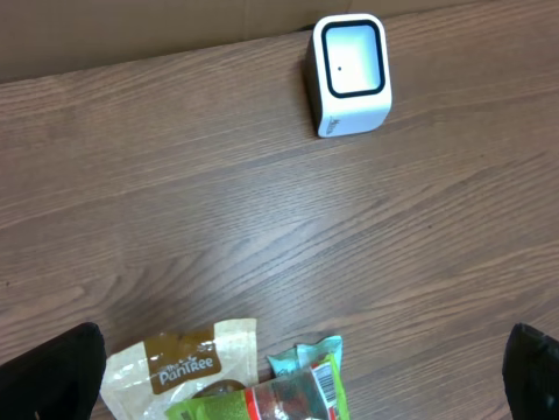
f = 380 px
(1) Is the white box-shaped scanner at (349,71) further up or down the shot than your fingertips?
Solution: In the shot, the white box-shaped scanner at (349,71) appears further up.
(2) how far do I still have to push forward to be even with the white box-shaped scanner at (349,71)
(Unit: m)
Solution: 0.397 m more.
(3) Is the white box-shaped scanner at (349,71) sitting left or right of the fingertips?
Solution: Right, that's it.
